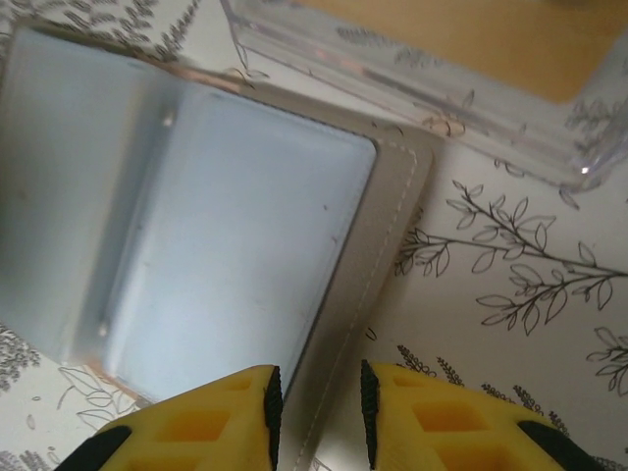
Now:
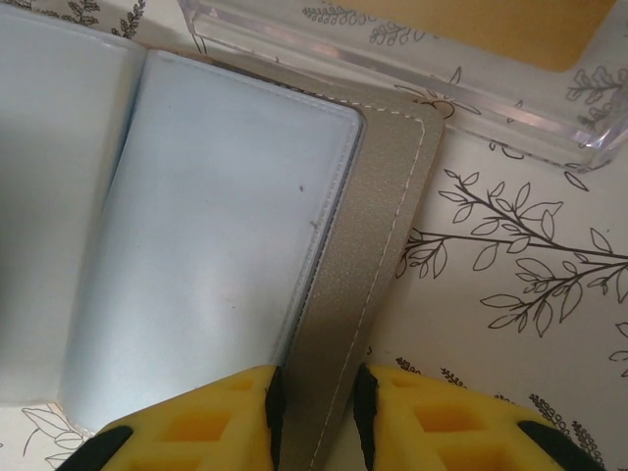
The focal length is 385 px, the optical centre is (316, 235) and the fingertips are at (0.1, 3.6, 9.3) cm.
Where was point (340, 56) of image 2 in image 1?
[366, 75]
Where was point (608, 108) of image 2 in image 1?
[601, 137]
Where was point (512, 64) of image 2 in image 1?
[519, 93]
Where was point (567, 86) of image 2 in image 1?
[567, 116]
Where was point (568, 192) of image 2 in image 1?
[561, 209]
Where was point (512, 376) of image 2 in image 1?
[500, 368]
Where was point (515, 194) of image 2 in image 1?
[514, 207]
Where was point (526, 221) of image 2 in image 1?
[522, 232]
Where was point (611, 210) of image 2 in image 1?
[597, 227]
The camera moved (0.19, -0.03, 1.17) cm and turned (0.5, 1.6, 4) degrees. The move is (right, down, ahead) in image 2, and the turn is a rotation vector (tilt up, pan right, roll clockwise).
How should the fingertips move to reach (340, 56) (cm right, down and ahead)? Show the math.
Match in image 1: (366, 75)
Lens distortion: small
Without the rotation = (366, 75) rotated by (-0.5, -1.6, -4) degrees = (344, 77)
Shift in y = 77 - 56 = 21 px
Pixels from centre = 77 - 235 = -158 px
Depth = (focal length * move down - pixels from centre * move ahead) / shift = (385 * (-0.03) - (-158) * 1.17) / 21 = (-11.55 - (-184.86)) / 21 = 173.31 / 21 = 8.3 cm
Right of the camera = (x - centre x) * depth / focal length = (340 - 316) * 8.3 / 385 = 0.5 cm
Down from the camera = (y - centre y) * depth / focal length = (56 - 235) * 8.3 / 385 = -3.9 cm
From the fingertips = (right, down, depth) - fingertips = (0.5, -3.9, 8.3) - (0.1, 3.6, 9.3) = (0.4, -7.5, -1.0) cm
Between the fingers? no
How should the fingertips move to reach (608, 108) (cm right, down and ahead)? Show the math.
Match in image 1: (601, 137)
Lens distortion: small
Without the rotation = (601, 137) rotated by (-0.5, -1.6, -4) degrees = (577, 124)
Shift in x = 577 - 608 = -31 px
Pixels from centre = 577 - 316 = 261 px
Depth = (focal length * move right - pixels from centre * move ahead) / shift = (385 * 0.19 - 261 * 1.17) / (-31) = (73.15 - 305.37) / (-31) = -232.22 / (-31) = 7.5 cm
Right of the camera = (x - centre x) * depth / focal length = (608 - 316) * 7.5 / 385 = 5.7 cm
Down from the camera = (y - centre y) * depth / focal length = (108 - 235) * 7.5 / 385 = -2.5 cm
From the fingertips = (right, down, depth) - fingertips = (5.7, -2.5, 7.5) - (0.1, 3.6, 9.3) = (5.6, -6.1, -1.8) cm
Between the fingers? no
